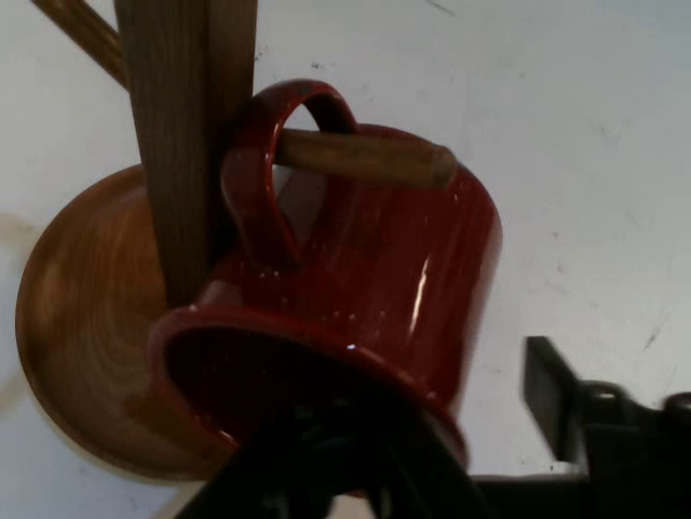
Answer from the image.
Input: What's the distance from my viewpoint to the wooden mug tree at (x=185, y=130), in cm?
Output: 16 cm
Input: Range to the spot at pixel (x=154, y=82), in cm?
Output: 15 cm
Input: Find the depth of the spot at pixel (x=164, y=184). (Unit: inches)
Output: 7 in
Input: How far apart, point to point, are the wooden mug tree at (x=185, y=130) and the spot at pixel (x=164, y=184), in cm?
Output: 3 cm
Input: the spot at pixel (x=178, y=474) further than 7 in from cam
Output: yes
